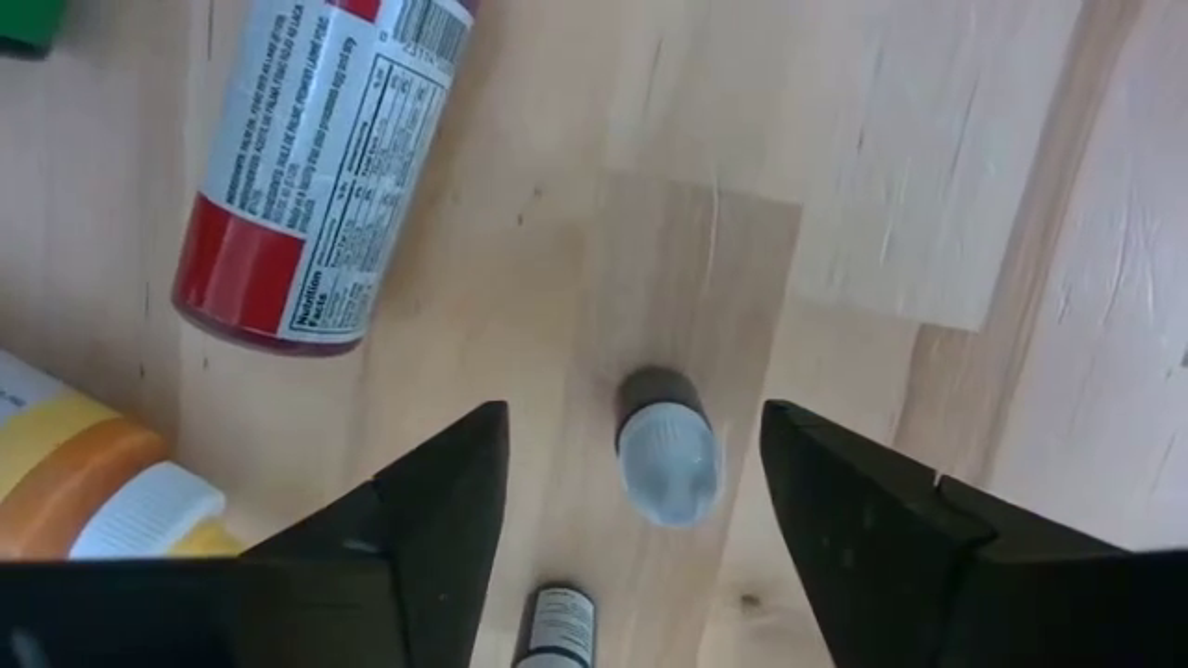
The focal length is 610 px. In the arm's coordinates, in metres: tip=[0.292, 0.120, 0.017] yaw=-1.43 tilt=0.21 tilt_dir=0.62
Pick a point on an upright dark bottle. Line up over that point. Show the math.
Upright dark bottle: at (663, 455)
Where the gripper would land: (649, 434)
Offset right in the picture ≈ 0.002 m
Offset up in the picture ≈ 0.000 m
Picture right, in the arm's axes = (cos(yaw), sin(yaw)) = (cos(-1.43), sin(-1.43)) = (0.140, -0.990)
Picture up, in the arm's axes = (-sin(yaw), cos(yaw)) = (0.990, 0.140)
Move = offset right · picture right + offset up · picture up = 0.002 · (0.140, -0.990) + 0.000 · (0.990, 0.140) = (0.000, -0.002) m
New position = tip + move = (0.292, 0.120) + (0.000, -0.002) = (0.292, 0.118) m
Distance to move = √(0.000² + (-0.002)²) = 0.002 m
Lined up before the move (within 0.02 m)? 0.002 < 0.02, so yes
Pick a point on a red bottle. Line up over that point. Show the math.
Red bottle: at (318, 177)
Where the gripper would land: (649, 434)
Offset right in the picture ≈ -0.055 m
Offset up in the picture ≈ 0.045 m
Picture right, in the arm's axes = (cos(yaw), sin(yaw)) = (cos(-1.43), sin(-1.43)) = (0.140, -0.990)
Picture up, in the arm's axes = (-sin(yaw), cos(yaw)) = (0.990, 0.140)
Move = offset right · picture right + offset up · picture up = -0.055 · (0.140, -0.990) + 0.045 · (0.990, 0.140) = (0.037, 0.061) m
New position = tip + move = (0.292, 0.120) + (0.037, 0.061) = (0.329, 0.181) m
Distance to move = √(0.037² + 0.061²) = 0.071 m
Lined up before the move (within 0.02 m)? 0.071 ≥ 0.02, so no
